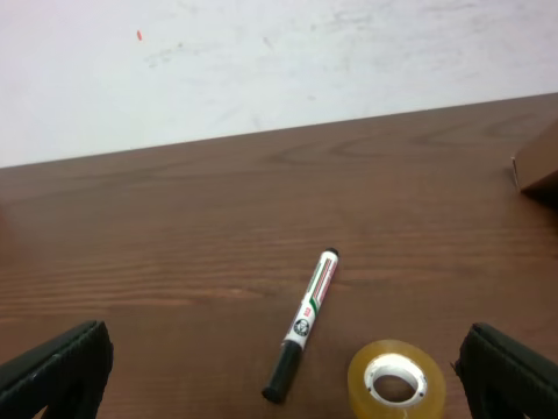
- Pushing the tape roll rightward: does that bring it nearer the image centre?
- No
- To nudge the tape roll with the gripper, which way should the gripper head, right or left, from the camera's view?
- Right
